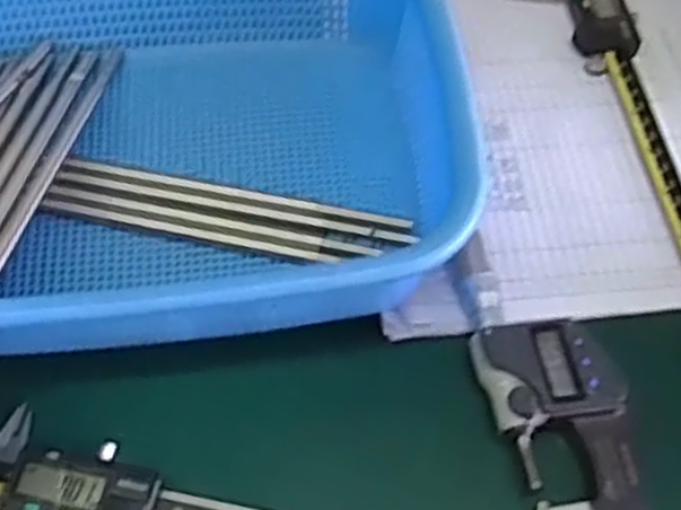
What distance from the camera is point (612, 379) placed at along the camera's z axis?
0.379 meters

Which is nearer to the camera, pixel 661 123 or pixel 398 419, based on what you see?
pixel 398 419

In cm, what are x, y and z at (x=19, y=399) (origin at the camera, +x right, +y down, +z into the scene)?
(-13.7, 6.1, 38.5)

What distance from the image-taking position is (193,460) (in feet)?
1.262

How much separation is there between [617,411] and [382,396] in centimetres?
10.0

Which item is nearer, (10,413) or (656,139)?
(10,413)

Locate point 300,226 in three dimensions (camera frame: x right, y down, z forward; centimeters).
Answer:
(-1.8, -1.4, 41.9)

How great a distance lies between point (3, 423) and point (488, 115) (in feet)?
0.912

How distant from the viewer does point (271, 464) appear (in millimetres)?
386

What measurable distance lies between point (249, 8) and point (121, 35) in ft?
0.231

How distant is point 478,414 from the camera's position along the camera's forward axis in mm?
383

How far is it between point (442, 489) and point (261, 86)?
0.236 meters

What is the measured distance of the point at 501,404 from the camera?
1.222ft

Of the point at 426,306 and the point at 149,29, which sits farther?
the point at 149,29

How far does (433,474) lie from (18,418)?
0.576ft

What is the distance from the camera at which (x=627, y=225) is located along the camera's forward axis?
43.4 centimetres

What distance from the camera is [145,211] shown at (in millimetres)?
405

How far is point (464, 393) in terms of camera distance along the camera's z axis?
1.276ft

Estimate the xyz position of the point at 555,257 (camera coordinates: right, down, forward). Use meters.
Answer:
(0.103, 0.001, 0.428)

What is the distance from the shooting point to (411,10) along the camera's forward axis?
16.86 inches

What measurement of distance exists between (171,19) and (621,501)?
327mm
